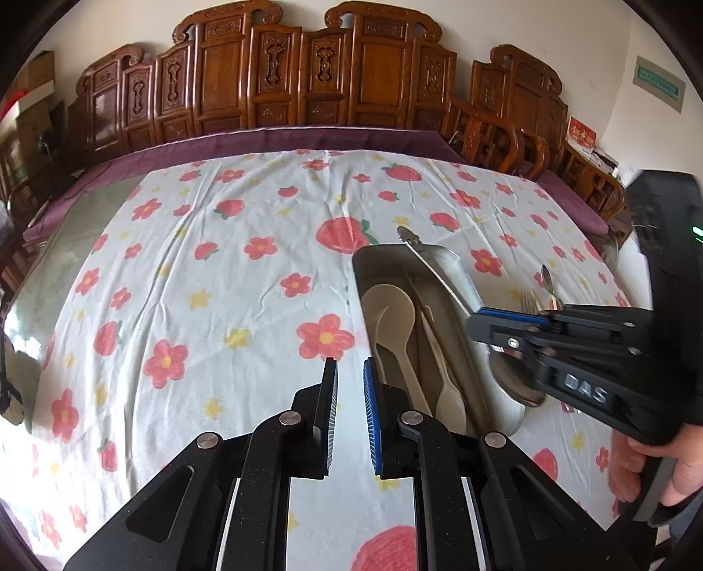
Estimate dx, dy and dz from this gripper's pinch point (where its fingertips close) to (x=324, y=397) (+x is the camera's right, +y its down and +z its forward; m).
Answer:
(-0.009, 0.000, -0.039)

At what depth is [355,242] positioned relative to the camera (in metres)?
0.356

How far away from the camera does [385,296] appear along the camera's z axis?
0.900ft

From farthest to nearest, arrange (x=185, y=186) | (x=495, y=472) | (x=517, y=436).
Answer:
(x=185, y=186) > (x=517, y=436) > (x=495, y=472)

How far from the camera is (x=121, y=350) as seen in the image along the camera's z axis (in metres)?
0.222

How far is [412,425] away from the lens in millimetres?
75

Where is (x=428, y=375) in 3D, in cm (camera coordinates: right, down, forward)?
(7.4, 7.3, 24.6)

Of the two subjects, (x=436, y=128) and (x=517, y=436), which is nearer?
(x=517, y=436)

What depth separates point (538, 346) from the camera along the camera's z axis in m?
0.113

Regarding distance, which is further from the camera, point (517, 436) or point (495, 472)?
point (517, 436)

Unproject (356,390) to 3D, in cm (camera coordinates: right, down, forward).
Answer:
(0.5, 8.3, 23.5)

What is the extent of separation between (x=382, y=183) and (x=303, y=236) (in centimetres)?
21.0

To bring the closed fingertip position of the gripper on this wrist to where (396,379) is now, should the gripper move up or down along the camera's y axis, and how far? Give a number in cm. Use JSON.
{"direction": "down", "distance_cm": 3.8}

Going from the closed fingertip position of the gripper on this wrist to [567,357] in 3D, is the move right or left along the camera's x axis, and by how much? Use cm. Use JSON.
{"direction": "right", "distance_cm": 9.7}

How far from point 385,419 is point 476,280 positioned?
1.007 ft

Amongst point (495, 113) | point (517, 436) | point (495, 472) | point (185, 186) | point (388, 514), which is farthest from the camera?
point (495, 113)

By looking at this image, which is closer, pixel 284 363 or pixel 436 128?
pixel 284 363

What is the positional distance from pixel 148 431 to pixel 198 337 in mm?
114

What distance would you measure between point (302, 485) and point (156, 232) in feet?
1.341

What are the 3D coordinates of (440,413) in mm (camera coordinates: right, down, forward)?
(80, 102, 218)

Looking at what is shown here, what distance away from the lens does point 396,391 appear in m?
0.097

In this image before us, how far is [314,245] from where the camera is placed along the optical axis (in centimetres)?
34.4

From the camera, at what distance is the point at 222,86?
803mm

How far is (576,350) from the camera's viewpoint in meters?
0.094

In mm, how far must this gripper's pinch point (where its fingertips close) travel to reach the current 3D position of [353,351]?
130

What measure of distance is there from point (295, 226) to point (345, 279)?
4.67 inches

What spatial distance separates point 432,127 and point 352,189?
37.09 inches
